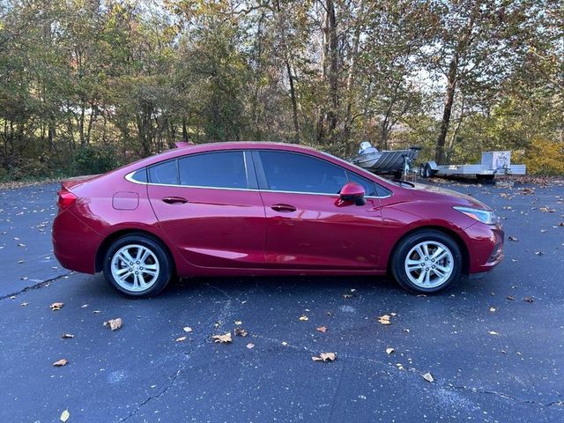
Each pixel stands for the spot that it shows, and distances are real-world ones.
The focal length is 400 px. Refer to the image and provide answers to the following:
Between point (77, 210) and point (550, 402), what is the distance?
4.02 metres

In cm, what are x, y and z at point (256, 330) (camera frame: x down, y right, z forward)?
(98, -21, 328)

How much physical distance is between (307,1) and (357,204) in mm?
13922

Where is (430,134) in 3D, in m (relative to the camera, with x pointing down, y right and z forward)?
(-3.15, 6.07, 16.27)

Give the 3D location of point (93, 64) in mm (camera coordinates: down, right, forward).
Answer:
(-5714, -7328, 15484)

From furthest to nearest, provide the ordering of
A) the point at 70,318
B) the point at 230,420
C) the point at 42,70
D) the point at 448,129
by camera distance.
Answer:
1. the point at 448,129
2. the point at 42,70
3. the point at 70,318
4. the point at 230,420

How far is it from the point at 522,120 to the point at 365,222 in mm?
15603

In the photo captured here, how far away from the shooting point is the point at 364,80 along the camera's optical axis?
14500 millimetres

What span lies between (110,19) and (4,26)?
4794 millimetres

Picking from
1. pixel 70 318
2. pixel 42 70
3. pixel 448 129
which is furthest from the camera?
pixel 448 129

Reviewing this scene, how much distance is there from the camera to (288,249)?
12.6 ft

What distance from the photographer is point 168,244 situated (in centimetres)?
381

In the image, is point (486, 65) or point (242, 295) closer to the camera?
point (242, 295)

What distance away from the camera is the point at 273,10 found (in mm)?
14875

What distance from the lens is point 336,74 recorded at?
1497cm

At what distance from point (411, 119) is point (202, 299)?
46.4 feet

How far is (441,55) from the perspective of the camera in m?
14.4

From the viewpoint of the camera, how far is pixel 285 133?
1498 centimetres

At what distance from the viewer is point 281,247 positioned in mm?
3822

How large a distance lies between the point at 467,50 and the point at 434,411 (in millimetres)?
14603

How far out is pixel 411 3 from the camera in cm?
1345

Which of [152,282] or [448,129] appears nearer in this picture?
[152,282]

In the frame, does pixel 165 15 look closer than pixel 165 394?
No
